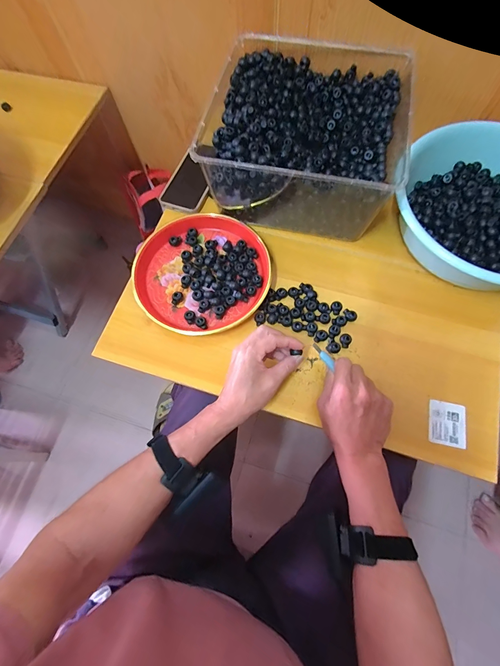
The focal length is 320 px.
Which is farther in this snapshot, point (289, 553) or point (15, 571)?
point (289, 553)

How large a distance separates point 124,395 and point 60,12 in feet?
2.95

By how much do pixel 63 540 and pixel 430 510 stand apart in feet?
2.73

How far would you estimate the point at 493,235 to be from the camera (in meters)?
0.46

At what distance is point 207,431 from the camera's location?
0.39 metres

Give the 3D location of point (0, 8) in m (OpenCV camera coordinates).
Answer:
(-0.467, -0.609, 0.595)

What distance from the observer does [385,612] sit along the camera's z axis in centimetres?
29.7

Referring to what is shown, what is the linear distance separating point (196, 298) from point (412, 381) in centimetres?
35.1

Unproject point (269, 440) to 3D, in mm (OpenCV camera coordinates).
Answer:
(53, 289, 852)

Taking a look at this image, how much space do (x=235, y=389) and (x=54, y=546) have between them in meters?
0.24

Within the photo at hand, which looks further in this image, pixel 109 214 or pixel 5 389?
pixel 109 214

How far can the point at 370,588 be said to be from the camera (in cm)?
31.8

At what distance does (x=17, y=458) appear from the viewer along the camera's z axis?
844mm

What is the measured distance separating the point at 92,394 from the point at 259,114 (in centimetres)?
85.6

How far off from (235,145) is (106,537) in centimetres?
51.6

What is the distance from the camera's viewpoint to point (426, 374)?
465 millimetres

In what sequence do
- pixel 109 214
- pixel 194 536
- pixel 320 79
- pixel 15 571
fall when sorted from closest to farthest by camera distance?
pixel 15 571, pixel 194 536, pixel 320 79, pixel 109 214

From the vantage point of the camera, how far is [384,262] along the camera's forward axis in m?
0.53

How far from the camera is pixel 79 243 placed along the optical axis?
3.286 ft

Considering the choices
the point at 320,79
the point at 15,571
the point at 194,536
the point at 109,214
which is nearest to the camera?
the point at 15,571

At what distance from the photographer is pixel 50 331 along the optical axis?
1008 mm

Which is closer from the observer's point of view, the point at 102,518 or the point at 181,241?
the point at 102,518

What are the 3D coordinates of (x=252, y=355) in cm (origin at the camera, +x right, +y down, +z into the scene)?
(0.3, 2.8, 39.5)
